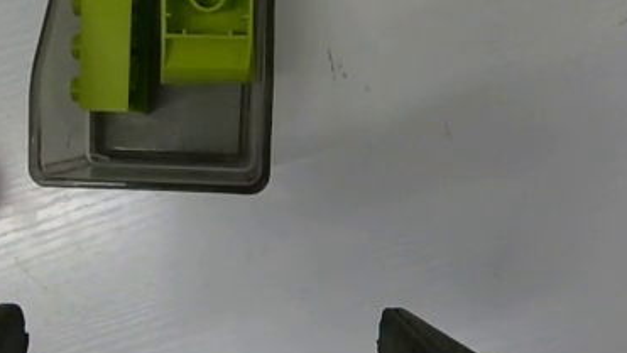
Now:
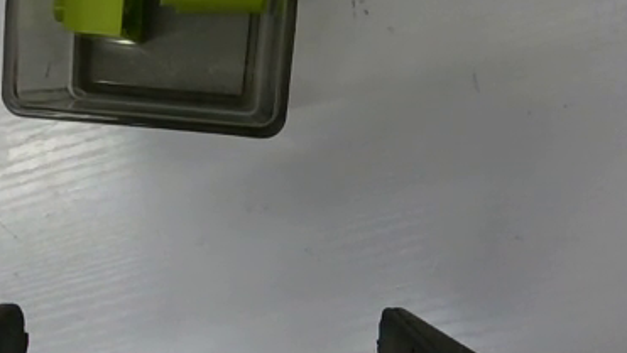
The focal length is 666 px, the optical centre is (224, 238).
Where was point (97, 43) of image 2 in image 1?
[109, 116]
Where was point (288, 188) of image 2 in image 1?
[284, 233]
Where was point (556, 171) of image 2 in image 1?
[529, 206]
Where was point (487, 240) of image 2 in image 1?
[470, 272]
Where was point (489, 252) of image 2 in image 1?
[472, 282]
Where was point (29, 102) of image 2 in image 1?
[51, 173]
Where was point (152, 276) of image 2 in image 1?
[167, 317]
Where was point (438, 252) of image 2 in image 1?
[425, 284]
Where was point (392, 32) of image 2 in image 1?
[369, 91]
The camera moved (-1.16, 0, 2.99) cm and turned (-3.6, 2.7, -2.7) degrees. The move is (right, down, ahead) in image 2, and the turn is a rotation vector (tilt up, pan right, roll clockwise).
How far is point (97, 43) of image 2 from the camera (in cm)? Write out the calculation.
Match in image 1: (109, 116)
Lens distortion: small
Corrected for the turn = (109, 116) rotated by (3.6, -2.7, 2.7) degrees = (82, 65)
Disparity in y = 65 - 43 = 22 px
Pixels from centre = 65 - 238 = -173 px
Depth = (focal length * move down - pixels from centre * move ahead) / disparity = (666 * 0 - (-173) * 2.99) / 22 = (0 - (-517.27)) / 22 = 517.27 / 22 = 23.5 cm
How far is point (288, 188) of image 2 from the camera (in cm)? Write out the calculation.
Match in image 1: (284, 233)
Lens distortion: small
Corrected for the turn = (284, 233) rotated by (3.6, -2.7, 2.7) degrees = (254, 193)
Disparity in x = 254 - 288 = -34 px
Pixels from centre = 254 - 224 = 30 px
Depth = (focal length * move right - pixels from centre * move ahead) / disparity = (666 * (-1.16) - 30 * 2.99) / (-34) = (-772.56 - 89.7) / (-34) = -862.26 / (-34) = 25.4 cm
